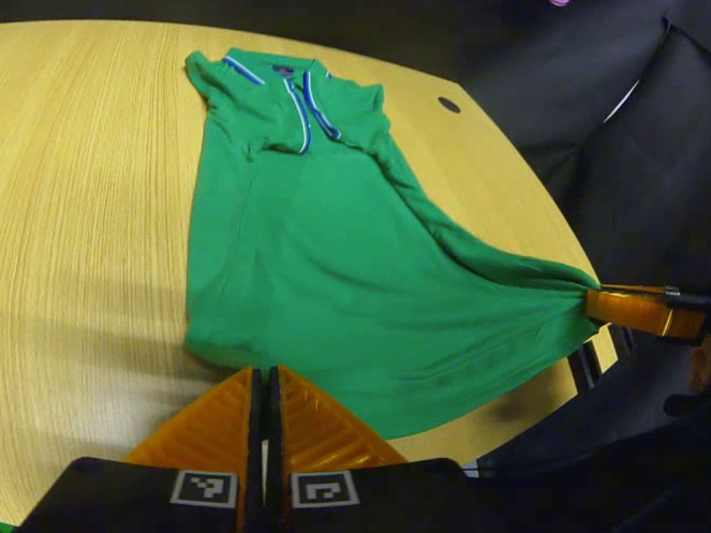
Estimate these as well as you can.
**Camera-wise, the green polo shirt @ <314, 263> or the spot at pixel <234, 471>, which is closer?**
spot at pixel <234, 471>

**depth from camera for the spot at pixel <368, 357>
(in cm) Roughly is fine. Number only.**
22

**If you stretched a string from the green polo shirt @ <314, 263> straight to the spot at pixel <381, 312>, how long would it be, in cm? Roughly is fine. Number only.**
6

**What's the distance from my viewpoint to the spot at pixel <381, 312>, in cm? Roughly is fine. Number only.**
24

